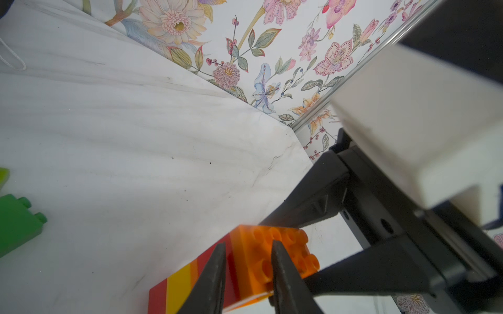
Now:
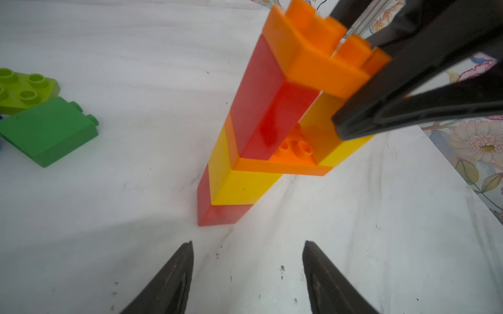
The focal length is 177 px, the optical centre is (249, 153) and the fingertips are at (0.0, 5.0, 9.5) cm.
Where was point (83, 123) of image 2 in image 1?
[30, 226]
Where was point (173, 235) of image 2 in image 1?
out of view
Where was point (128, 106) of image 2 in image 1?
[84, 196]
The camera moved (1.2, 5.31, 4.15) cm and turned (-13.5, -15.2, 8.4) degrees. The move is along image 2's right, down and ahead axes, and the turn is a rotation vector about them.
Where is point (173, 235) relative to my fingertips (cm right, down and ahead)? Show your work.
In image 1: out of view, so can't triangulate
Depth ≈ 13.1 cm
Right of the camera ≈ -5.7 cm
Down from the camera ≈ 5.7 cm
Offset = (right, down, depth) - fingertips = (-5.7, 5.7, 13.1) - (0.0, 5.0, 9.5) = (-5.7, 0.7, 3.6) cm
Would closing now pinch that exact spot? no
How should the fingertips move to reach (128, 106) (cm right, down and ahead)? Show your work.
In image 1: (84, 196)
Lens distortion: small, but non-square pixels can throw off triangulation
Depth ≈ 16.7 cm
Right of the camera ≈ -11.4 cm
Down from the camera ≈ -4.1 cm
Offset = (right, down, depth) - fingertips = (-11.4, -4.1, 16.7) - (0.0, 5.0, 9.5) = (-11.4, -9.1, 7.2) cm
Would closing now pinch that exact spot? no
